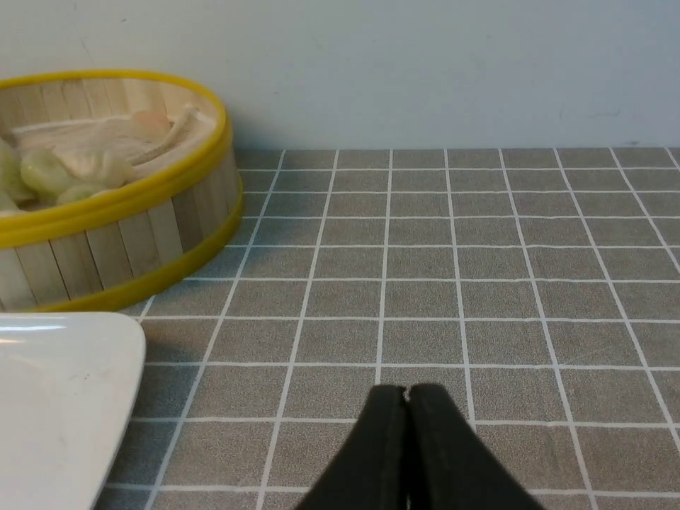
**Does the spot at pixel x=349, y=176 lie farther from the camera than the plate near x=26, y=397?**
Yep

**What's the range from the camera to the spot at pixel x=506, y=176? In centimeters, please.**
52.6 centimeters

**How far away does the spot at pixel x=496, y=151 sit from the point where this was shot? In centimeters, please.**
56.7 centimeters

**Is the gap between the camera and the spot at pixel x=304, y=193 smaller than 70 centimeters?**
Yep

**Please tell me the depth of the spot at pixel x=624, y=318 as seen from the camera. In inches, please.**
14.4 inches

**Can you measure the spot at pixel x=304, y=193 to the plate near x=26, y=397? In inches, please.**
10.0 inches

